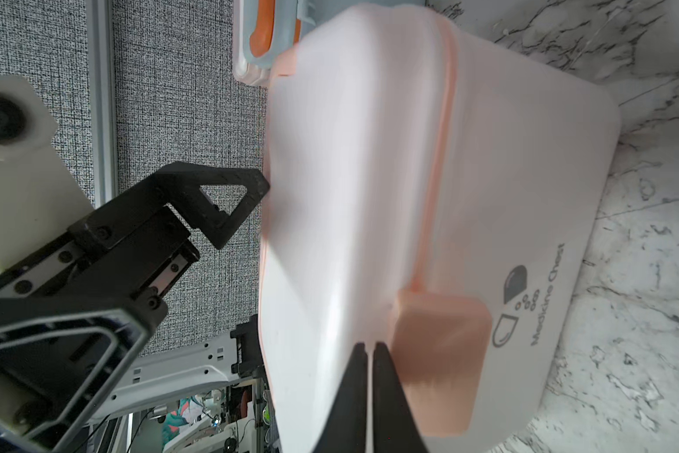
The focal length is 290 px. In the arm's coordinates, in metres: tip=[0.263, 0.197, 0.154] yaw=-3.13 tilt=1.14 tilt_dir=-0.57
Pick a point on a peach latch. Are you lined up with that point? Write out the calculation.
Peach latch: pixel (442, 357)
Where the gripper would land if lowered vertically: (513, 323)
Error right in the image ≈ 0.009 m (measured in the arm's xy plane; from this camera angle, the point appears left of the landing spot)
Error up in the image ≈ 0.000 m
Image right, in the arm's axes = (cos(yaw), sin(yaw)) = (cos(-3.13), sin(-3.13)) = (-1.000, -0.012)
Image up, in the arm's axes = (-sin(yaw), cos(yaw)) = (0.012, -1.000)
Move = error right × image right + error up × image up = 0.009 × (-1.000, -0.012) + 0.000 × (0.012, -1.000) = (-0.009, 0.000) m
New position = tip + move = (0.263, 0.197) + (-0.009, 0.000) = (0.254, 0.197) m
Distance to move = √((-0.009)² + 0.000²) = 0.009 m
Lined up (within 0.02 m)? 0.009 < 0.02, so yes
